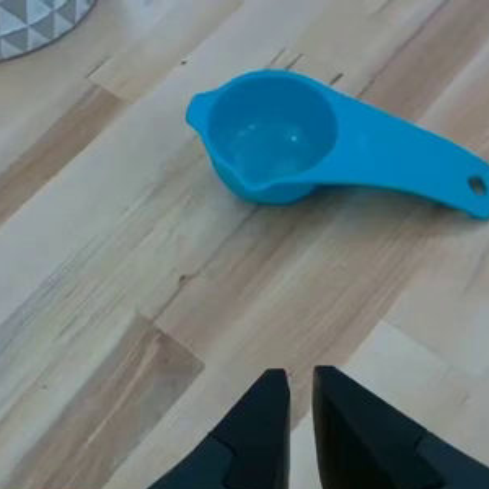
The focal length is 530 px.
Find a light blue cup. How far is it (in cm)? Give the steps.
Position in the image: (294, 137)
Edge pixels: (198, 132), (467, 150)
Span in pixels = sqrt((467 - 198)^2 + (150 - 132)^2) = 270 px
Real span ≈ 11.7 cm
Depth = focal length * real span / span in pixels = 530 * 11.7 / 270 = 23.0 cm
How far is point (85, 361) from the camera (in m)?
0.224
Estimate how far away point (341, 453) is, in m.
0.082
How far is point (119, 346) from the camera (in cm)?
22.5
